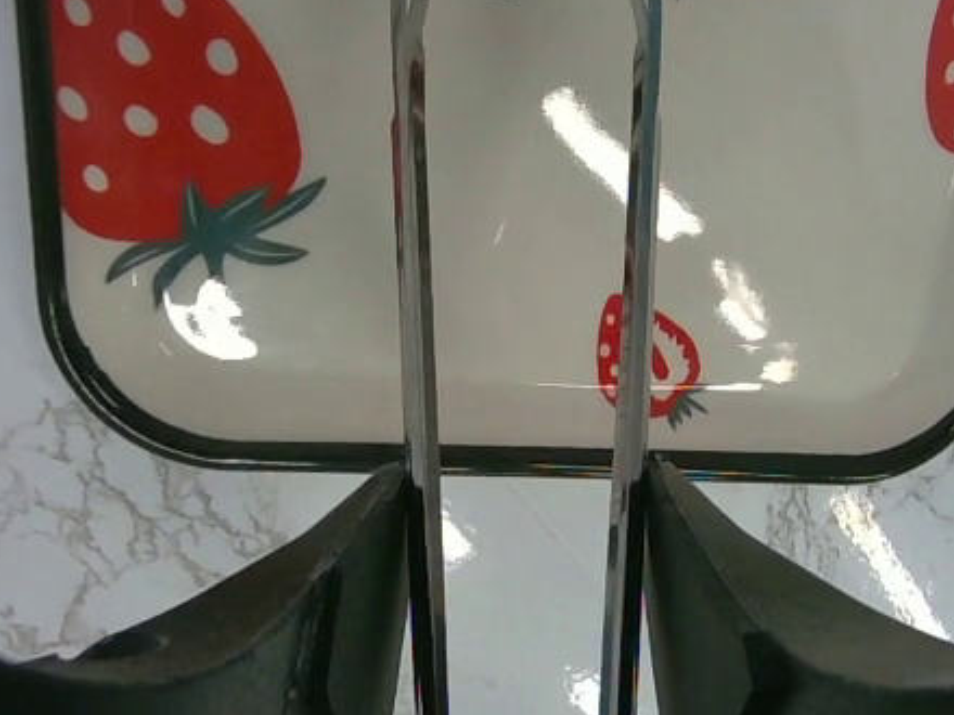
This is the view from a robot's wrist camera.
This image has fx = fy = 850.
<question>how far is the strawberry-printed tray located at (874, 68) in front of gripper along the direction its pointing</question>
<answer>133 mm.</answer>
<question>Which side of the fingers is the strawberry-printed tray on, and how far over?</question>
<answer>Right 96 mm.</answer>
